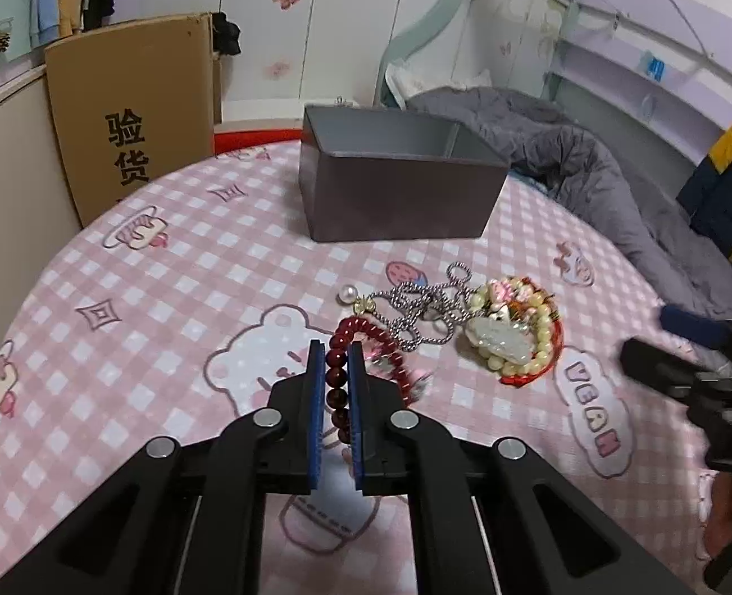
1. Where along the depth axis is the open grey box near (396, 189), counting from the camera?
Depth: 8.6 in.
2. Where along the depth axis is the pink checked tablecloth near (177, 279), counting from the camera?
Depth: 7.5 in.
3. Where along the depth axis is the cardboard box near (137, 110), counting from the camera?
Depth: 24.8 in.
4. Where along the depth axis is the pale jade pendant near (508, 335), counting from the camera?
Depth: 7.6 in.
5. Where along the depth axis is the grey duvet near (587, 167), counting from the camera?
Depth: 34.9 in.
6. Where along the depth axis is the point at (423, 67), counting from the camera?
Depth: 56.7 in.
